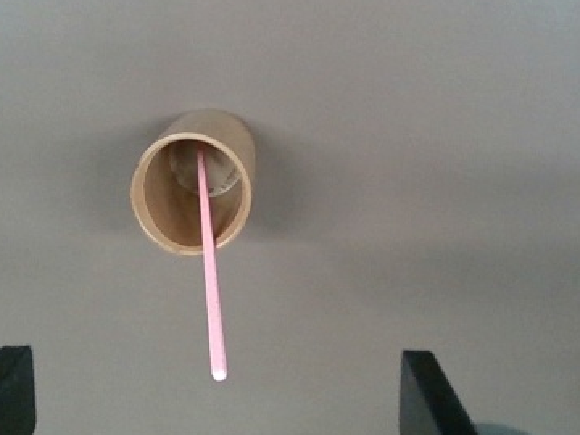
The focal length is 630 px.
How far away along the pointing direction is the tan cup from the gripper fingertips?
299 millimeters
Does the tan cup lie on the left-hand or right-hand side of the gripper?
Left
